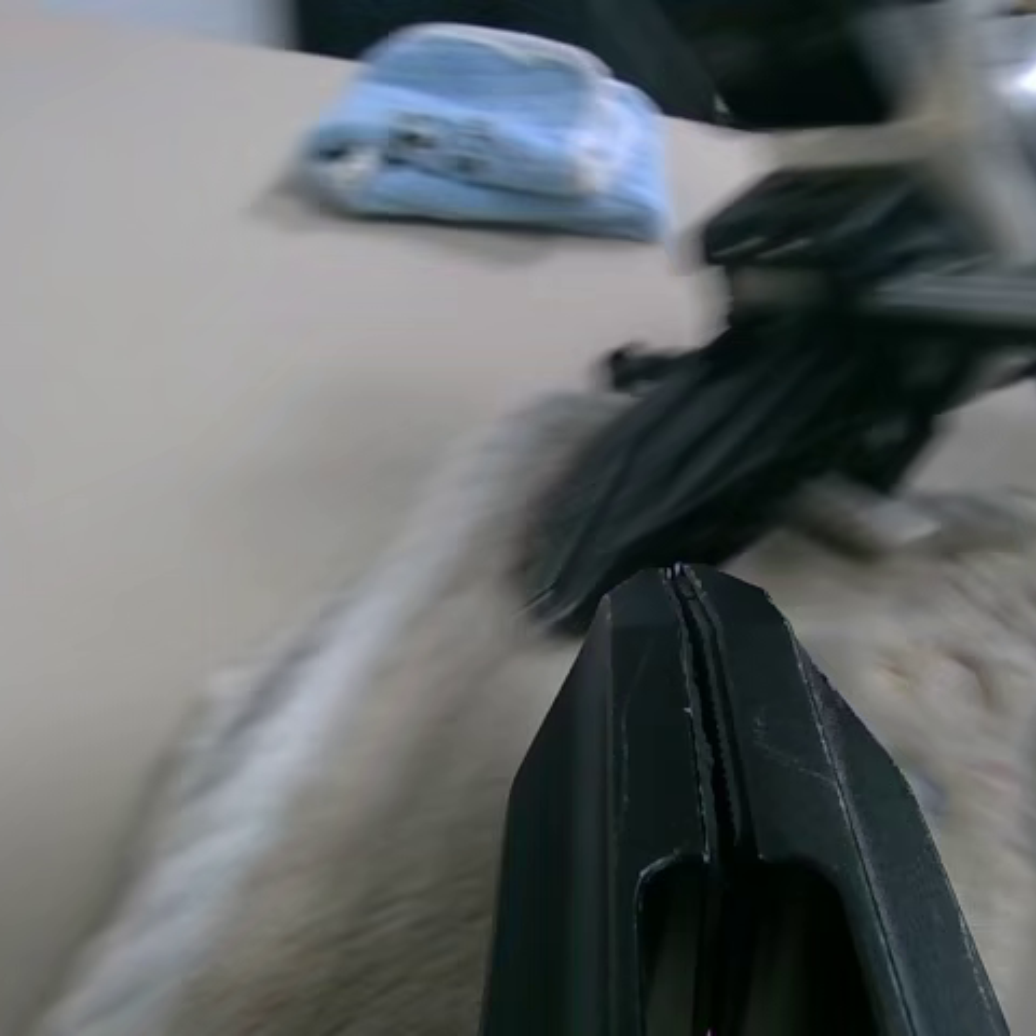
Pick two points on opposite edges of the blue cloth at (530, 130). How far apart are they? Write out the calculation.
Actual span: about 15.6 cm
Endpoints: (327, 113), (661, 142)
Span in pixels = sqrt((661 - 327)^2 + (142 - 113)^2) = 335 px
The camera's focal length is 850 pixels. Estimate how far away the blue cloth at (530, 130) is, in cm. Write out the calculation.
Depth = focal length * actual span / span in pixels = 850 * 15.6 / 335 = 39.6 cm
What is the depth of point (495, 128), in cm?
36.0
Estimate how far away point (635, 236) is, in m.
0.384
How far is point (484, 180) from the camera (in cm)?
36.2
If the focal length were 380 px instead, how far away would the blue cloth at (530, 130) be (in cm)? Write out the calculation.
Depth = focal length * actual span / span in pixels = 380 * 15.6 / 335 = 17.7 cm
